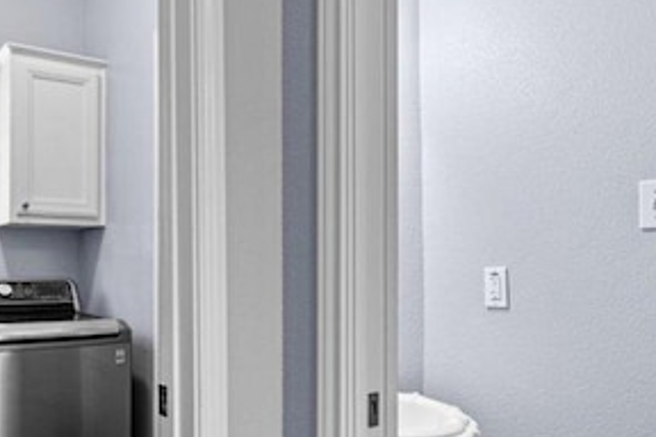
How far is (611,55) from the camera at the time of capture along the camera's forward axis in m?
1.76

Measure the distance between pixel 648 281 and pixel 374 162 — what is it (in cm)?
90

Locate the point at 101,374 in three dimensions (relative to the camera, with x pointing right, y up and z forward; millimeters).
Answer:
(-878, -603, 2411)

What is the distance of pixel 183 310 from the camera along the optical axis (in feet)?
3.24

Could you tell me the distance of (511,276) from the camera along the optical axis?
75.9 inches

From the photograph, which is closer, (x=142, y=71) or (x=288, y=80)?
(x=288, y=80)

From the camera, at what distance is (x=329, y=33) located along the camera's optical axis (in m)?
1.06

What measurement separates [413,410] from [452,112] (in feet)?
2.93

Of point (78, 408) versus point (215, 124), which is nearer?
point (215, 124)

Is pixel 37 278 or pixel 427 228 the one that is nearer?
pixel 427 228

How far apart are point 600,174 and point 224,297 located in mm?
1142

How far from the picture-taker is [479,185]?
2027 mm

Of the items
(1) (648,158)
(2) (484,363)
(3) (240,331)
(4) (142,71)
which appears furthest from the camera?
(4) (142,71)

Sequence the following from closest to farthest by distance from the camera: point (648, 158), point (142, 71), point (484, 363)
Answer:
point (648, 158) < point (484, 363) < point (142, 71)

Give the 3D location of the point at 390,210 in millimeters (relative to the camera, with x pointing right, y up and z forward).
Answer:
(90, 9, 1091)

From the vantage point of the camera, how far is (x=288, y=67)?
107cm

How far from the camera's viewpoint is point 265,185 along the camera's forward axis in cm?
102

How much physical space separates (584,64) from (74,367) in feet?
6.20

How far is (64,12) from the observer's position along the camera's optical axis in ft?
10.8

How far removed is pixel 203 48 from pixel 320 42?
19 centimetres

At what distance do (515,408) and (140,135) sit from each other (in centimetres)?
181

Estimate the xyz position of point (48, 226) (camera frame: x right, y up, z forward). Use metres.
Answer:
(-1.34, -0.04, 2.99)

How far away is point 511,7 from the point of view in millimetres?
1978
